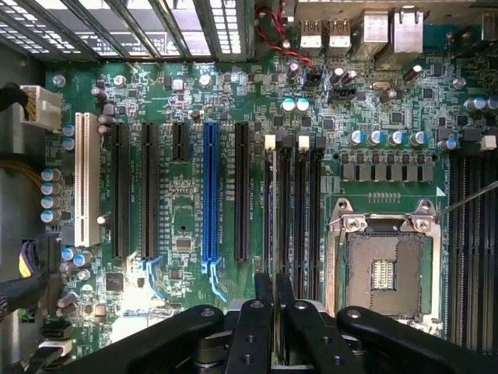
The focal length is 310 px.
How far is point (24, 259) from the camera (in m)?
0.174
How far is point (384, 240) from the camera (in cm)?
20.3
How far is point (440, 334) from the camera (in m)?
0.204
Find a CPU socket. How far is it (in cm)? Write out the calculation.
Position in the image: (383, 269)
Edge pixels: (326, 265), (439, 267)
Size in pixels = √((439 − 326)² + (267 − 265)²) = 113 px
Actual size ≈ 7.6 cm
Distance = focal length × actual size ÷ size in pixels = 310 × 7.6 ÷ 113 = 20.8 cm
